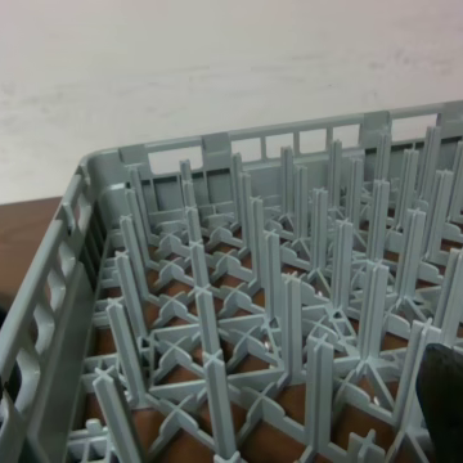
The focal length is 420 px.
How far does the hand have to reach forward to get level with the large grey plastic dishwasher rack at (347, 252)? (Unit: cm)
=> Close to 21.2 centimeters.
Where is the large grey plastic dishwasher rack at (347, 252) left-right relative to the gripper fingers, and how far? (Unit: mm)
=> Looks like 107 millimeters right.
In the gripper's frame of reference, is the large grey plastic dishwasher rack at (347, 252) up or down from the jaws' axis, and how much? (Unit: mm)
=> Move 77 millimeters down.
